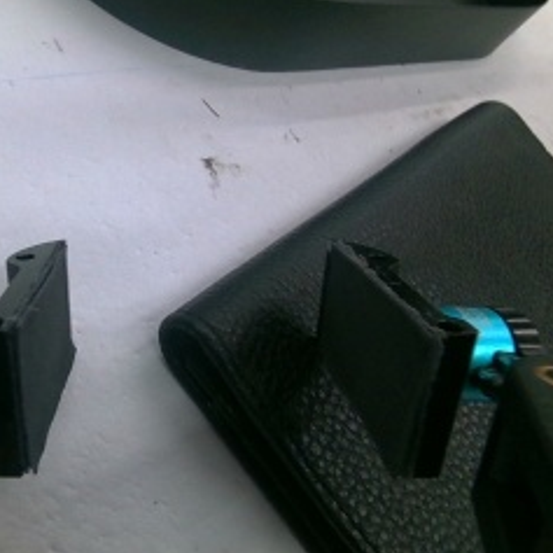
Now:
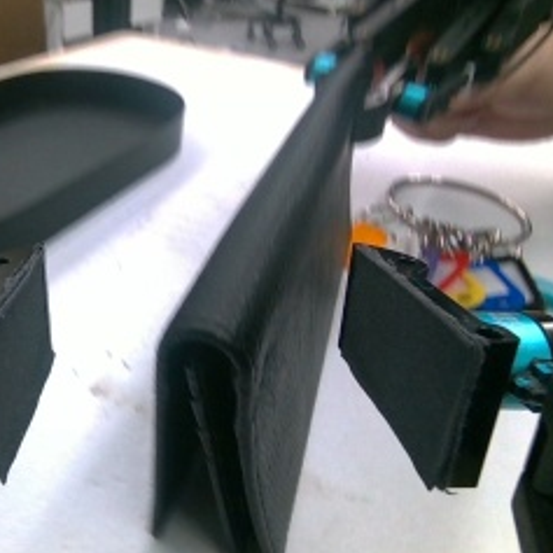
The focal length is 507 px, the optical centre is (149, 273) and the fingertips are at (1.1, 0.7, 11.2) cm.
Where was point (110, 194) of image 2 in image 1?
[405, 63]
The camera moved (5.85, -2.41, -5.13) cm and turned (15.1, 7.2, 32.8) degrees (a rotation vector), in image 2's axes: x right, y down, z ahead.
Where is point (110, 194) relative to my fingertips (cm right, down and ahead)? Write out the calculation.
Match in image 1: (405, 63)
Lens distortion: small
Without the rotation = (405, 63) rotated by (-15.1, -7.2, -32.8) degrees = (215, 133)
Shift in x = 215 - 110 = 105 px
Pixels from centre = 215 - 149 = 66 px
Depth = (focal length * move right - pixels from centre * move ahead) / shift = (507 * 5.85 - 66 * (-5.13)) / 105 = (2965.95 - (-338.58)) / 105 = 3304.53 / 105 = 31.5 cm
Right of the camera = (x - centre x) * depth / focal length = (110 - 149) * 31.5 / 507 = -2.4 cm
Down from the camera = (y - centre y) * depth / focal length = (194 - 273) * 31.5 / 507 = -4.9 cm
Offset = (right, down, depth) - fingertips = (-2.4, -4.9, 31.5) - (1.1, 0.7, 11.2) = (-3.5, -5.6, 20.3) cm
Between the fingers? no
